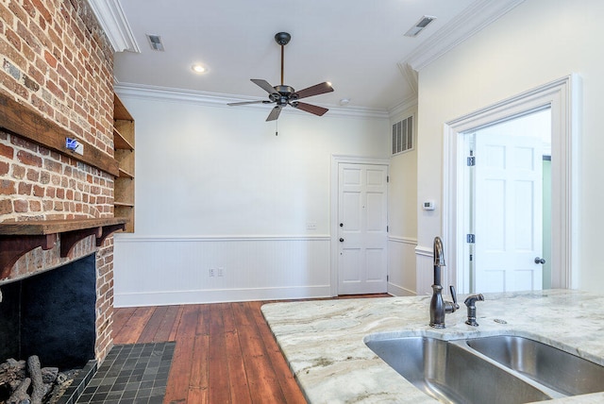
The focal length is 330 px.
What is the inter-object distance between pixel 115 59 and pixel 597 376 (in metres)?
4.32

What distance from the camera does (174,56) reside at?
343 cm

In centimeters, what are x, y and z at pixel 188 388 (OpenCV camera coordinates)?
(-81, 133, 237)

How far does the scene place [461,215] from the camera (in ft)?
9.45

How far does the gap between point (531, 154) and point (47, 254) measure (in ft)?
12.0

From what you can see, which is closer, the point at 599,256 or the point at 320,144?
the point at 599,256

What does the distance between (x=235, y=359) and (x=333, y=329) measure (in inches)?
78.0

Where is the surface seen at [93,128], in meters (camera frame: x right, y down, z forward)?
(-1.56, -0.55, 2.49)

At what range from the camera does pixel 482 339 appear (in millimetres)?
1205

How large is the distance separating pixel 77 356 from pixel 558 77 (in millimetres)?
3775

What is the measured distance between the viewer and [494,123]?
99.3 inches

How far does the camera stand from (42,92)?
67.1 inches

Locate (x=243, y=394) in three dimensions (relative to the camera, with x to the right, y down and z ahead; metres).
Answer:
(-0.41, 1.34, 2.32)

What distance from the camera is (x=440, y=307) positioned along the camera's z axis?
122 cm

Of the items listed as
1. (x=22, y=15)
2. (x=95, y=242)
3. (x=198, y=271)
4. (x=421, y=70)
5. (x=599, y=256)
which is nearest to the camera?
(x=22, y=15)

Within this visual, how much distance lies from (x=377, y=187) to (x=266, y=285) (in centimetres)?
219

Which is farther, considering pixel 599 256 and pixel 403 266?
pixel 403 266

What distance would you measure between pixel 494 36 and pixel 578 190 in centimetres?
135

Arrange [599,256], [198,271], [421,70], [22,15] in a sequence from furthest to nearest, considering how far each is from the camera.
1. [198,271]
2. [421,70]
3. [599,256]
4. [22,15]

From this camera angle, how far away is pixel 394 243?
4930mm

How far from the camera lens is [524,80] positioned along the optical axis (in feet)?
7.52

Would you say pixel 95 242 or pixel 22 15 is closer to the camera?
pixel 22 15

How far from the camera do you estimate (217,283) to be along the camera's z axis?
4.50 meters
